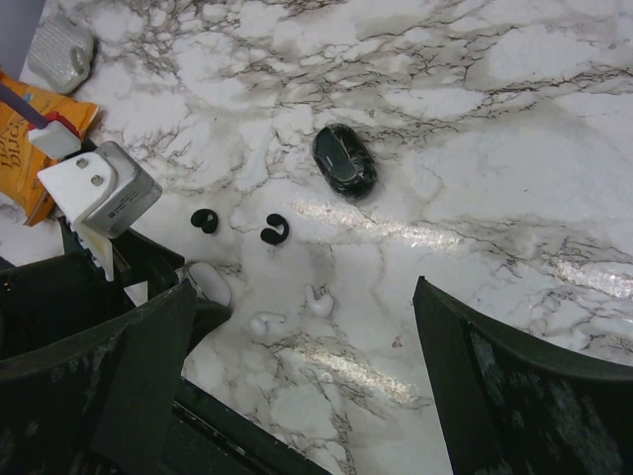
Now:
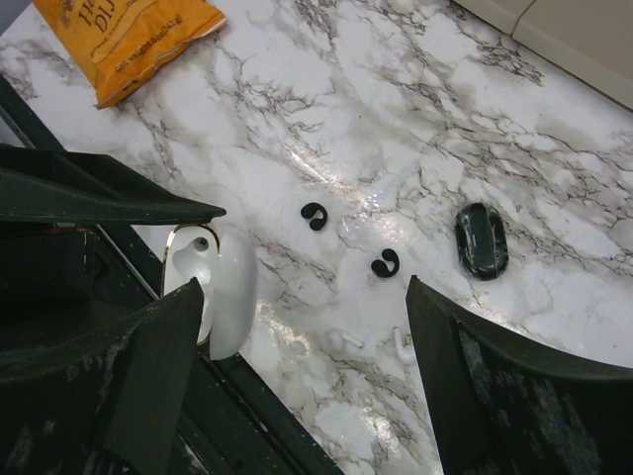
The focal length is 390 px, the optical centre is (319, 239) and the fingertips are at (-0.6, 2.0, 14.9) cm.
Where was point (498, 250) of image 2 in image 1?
[355, 157]
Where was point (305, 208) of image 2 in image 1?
[193, 217]
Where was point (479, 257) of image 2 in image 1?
[339, 174]
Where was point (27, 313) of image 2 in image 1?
out of view
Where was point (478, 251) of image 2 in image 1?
[337, 169]
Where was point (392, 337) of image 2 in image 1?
[306, 297]
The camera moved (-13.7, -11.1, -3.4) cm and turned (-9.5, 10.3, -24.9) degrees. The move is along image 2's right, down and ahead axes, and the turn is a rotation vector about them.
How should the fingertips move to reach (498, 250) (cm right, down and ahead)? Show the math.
Match in image 1: (355, 157)
Lens distortion: small
With the camera's turn undone = (355, 157) rotated by (9.5, -10.3, 24.9) degrees = (334, 98)
Disparity in x = 334 - 498 = -164 px
Pixels from centre = 334 - 319 = 15 px
Depth = (focal length · move right - pixels from centre · move ahead) / disparity = (390 · (-13.7) - 15 · (-3.4)) / (-164) = (-5343 - (-51)) / (-164) = -5292 / (-164) = 32.3 cm
Right of the camera ≈ 15.0 cm
Down from the camera ≈ 0.9 cm
Offset = (right, down, depth) - fingertips = (15.0, 0.9, 32.3) - (-0.6, 2.0, 14.9) = (15.6, -1.1, 17.4) cm
Between the fingers? no
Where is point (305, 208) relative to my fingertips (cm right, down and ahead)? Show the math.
Match in image 1: (193, 217)
Lens distortion: small
With the camera's turn undone = (193, 217) rotated by (9.5, -10.3, 24.9) degrees = (145, 75)
Disparity in x = 145 - 305 = -160 px
Pixels from centre = 145 - 319 = -174 px
Depth = (focal length · move right - pixels from centre · move ahead) / disparity = (390 · (-13.7) - (-174) · (-3.4)) / (-160) = (-5343 - 591.6) / (-160) = -5934.6 / (-160) = 37.1 cm
Right of the camera = (x - centre x) · depth / focal length = (305 - 319) · 37.1 / 390 = -1.3 cm
Down from the camera = (y - centre y) · depth / focal length = (208 - 239) · 37.1 / 390 = -2.9 cm
Offset = (right, down, depth) - fingertips = (-1.3, -2.9, 37.1) - (-0.6, 2.0, 14.9) = (-0.7, -4.9, 22.2) cm
Between the fingers? no
